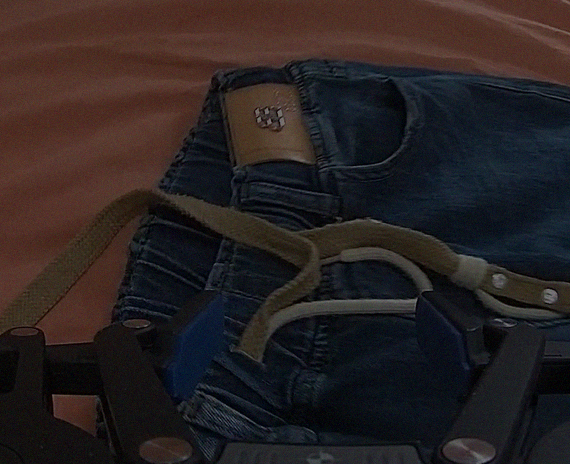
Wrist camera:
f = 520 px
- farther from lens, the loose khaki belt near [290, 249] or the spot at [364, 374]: The loose khaki belt near [290, 249].
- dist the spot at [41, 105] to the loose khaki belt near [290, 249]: 19.9 cm.
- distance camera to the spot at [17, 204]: 26.6 cm.
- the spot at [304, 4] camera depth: 42.3 cm.
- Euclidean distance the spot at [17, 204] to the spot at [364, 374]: 20.4 cm.
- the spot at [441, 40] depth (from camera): 43.1 cm.
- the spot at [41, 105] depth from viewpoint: 31.3 cm.
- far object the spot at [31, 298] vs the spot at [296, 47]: The spot at [296, 47].
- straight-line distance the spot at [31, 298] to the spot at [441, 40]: 38.9 cm.
